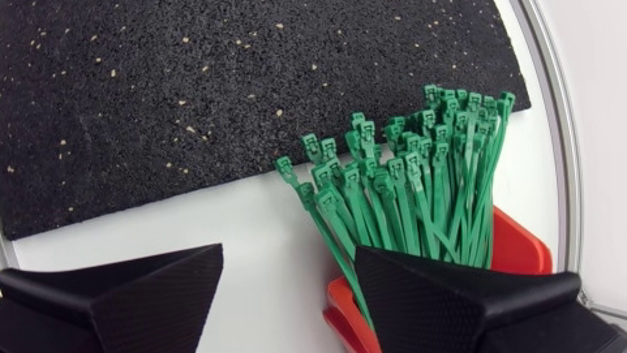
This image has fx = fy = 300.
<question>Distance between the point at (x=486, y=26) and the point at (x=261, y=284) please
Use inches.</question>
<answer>Just about 14.9 in.</answer>
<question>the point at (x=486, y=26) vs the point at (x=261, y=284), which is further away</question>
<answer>The farther one is the point at (x=486, y=26).</answer>
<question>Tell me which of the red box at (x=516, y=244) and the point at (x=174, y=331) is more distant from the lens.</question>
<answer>The red box at (x=516, y=244), I'd say.</answer>
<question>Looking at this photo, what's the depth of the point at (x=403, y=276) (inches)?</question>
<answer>Depth: 3.0 in.</answer>
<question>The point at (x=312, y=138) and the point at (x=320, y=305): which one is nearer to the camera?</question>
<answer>It's the point at (x=312, y=138).</answer>
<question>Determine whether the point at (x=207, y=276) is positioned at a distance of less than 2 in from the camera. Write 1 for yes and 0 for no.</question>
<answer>0</answer>
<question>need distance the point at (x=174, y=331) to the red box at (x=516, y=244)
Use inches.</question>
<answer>My estimate is 8.6 in.</answer>
